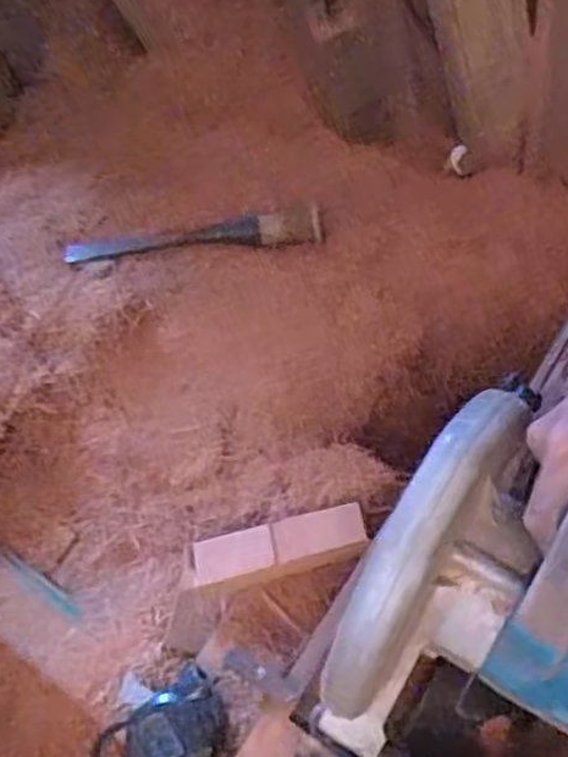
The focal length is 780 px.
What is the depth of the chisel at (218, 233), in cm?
76.0
